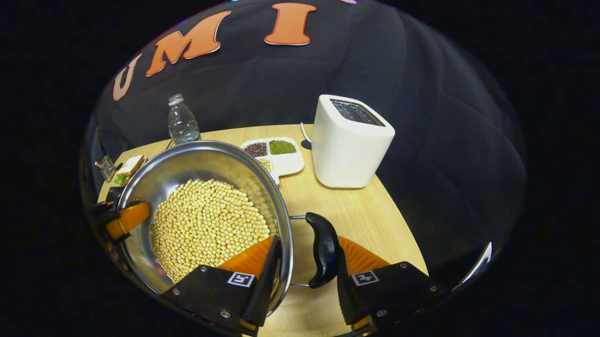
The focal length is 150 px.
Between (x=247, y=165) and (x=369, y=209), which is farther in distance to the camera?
(x=369, y=209)

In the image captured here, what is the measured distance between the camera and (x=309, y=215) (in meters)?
0.144

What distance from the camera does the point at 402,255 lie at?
0.185 m

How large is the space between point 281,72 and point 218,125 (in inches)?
13.09

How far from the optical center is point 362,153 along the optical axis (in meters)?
0.230

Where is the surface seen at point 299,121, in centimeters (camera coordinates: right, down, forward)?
(-0.4, -23.3, 57.9)

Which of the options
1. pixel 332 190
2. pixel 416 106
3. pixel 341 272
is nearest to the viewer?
pixel 341 272

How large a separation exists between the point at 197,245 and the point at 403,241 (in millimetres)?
350

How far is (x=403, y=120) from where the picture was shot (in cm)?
50.0

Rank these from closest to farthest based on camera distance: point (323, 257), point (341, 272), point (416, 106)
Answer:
point (341, 272) → point (323, 257) → point (416, 106)

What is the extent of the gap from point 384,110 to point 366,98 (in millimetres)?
114

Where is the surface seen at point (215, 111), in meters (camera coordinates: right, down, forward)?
(-0.324, -0.264, 0.459)

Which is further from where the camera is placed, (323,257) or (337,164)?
(337,164)

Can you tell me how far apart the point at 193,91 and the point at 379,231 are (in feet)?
2.344

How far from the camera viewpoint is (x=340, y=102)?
313 millimetres

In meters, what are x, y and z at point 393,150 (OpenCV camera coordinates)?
(0.438, -0.114, 0.602)

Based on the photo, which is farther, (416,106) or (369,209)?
(416,106)

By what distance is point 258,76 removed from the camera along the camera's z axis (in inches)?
15.70

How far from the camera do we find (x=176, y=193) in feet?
0.597

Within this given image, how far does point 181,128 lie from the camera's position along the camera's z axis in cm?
19.9

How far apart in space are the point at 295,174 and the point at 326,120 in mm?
144

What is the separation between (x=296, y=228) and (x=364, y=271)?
0.172 m

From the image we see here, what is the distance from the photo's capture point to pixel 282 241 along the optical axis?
0.113 m
